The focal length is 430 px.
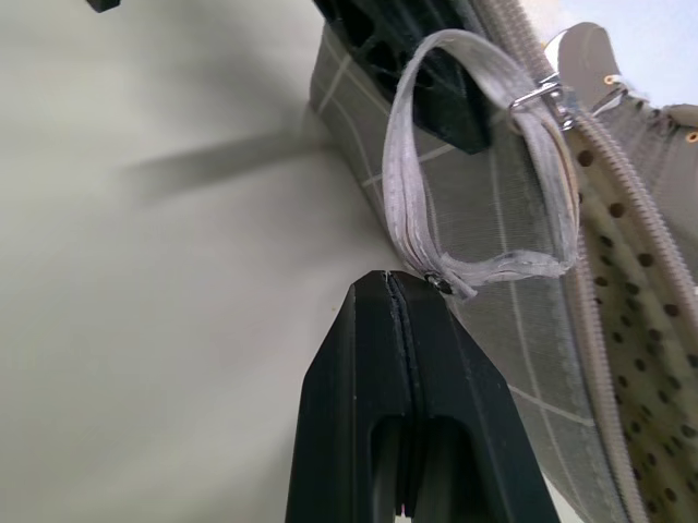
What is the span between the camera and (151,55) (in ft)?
0.477

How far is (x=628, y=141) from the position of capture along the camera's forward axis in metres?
0.344

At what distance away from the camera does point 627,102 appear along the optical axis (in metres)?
0.350

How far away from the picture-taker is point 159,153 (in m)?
0.137

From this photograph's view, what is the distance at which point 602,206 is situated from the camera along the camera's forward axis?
99mm

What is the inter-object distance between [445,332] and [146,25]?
14.9 cm

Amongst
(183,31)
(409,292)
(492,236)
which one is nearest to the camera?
(409,292)

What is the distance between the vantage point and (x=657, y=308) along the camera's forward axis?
0.333ft

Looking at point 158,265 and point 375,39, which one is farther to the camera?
point 158,265

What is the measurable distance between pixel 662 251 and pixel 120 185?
0.461ft

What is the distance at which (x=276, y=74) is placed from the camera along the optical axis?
0.184 meters

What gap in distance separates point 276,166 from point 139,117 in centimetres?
5.1

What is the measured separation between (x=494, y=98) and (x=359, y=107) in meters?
0.066

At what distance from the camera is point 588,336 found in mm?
92

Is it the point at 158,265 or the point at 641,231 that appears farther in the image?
the point at 158,265

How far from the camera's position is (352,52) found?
104 mm

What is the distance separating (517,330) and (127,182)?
0.385ft

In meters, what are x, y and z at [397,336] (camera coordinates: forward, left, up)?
(0.068, -0.008, -0.012)

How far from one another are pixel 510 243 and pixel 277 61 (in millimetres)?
137

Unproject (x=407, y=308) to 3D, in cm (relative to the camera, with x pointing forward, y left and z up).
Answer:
(7.6, -1.1, -0.8)

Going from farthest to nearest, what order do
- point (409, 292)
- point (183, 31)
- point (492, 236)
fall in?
1. point (183, 31)
2. point (492, 236)
3. point (409, 292)

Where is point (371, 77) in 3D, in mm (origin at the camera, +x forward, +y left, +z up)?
(106, -6, 46)

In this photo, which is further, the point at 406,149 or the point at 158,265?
the point at 158,265
